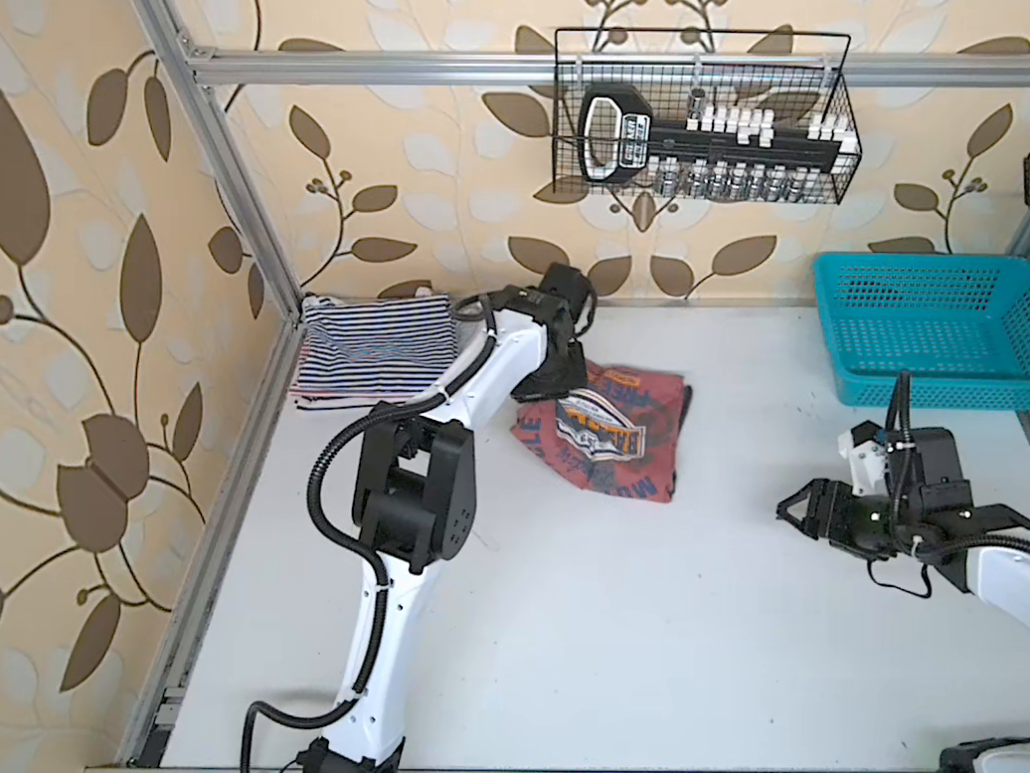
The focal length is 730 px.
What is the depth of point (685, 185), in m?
0.899
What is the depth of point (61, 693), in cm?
75.0
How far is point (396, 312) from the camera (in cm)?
112.0
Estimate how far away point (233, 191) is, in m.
1.063
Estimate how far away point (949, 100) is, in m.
0.982
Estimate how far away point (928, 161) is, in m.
1.060
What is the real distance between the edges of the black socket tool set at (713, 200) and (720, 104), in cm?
11.7
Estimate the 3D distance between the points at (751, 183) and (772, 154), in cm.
6.5
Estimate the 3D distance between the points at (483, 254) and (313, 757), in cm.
76.3
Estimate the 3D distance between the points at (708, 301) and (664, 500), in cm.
42.0
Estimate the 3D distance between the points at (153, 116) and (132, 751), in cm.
75.3
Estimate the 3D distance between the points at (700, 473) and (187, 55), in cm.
85.5
